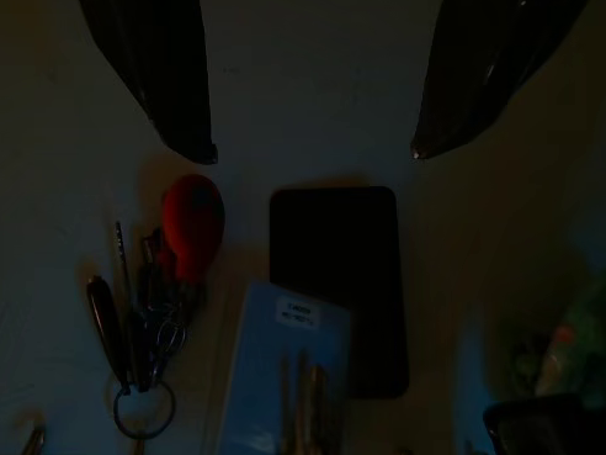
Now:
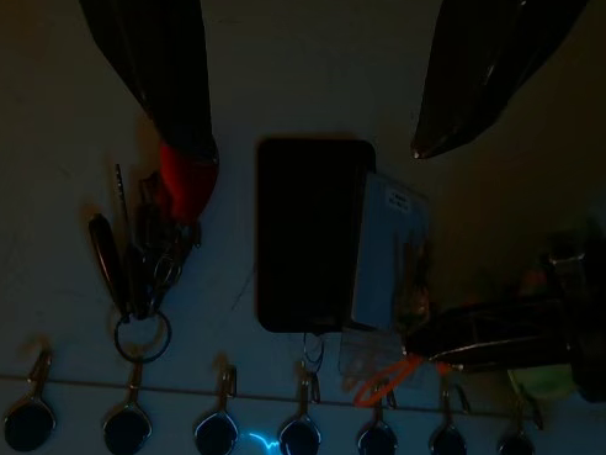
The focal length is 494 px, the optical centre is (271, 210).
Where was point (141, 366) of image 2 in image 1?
[142, 443]
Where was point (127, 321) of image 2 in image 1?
[127, 392]
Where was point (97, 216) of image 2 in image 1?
[96, 278]
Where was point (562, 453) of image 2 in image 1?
out of view
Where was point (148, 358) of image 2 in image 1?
[150, 432]
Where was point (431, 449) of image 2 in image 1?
out of view
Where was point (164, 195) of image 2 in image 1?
[167, 255]
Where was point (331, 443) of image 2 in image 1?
out of view
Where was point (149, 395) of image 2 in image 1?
out of view
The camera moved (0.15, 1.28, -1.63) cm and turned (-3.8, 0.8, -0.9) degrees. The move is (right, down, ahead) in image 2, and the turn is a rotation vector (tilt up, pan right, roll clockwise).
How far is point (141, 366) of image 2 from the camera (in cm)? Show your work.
In image 1: (142, 443)
Lens distortion: small
Without the rotation = (142, 443) rotated by (3.8, -0.8, 0.9) degrees = (135, 403)
Parallax in y = 403 − 366 = 37 px
Pixels from centre = 403 − 210 = 193 px
Depth = (focal length × move down − pixels from centre × move ahead) ÷ parallax = (494 × 1.28 − 193 × (-1.63)) ÷ 37 = (632.32 − (-314.59)) ÷ 37 = 946.91 ÷ 37 = 25.6 cm
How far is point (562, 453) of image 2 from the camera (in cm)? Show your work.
In image 1: out of view, so can't triangulate
Estimated depth ≈ 30.0 cm
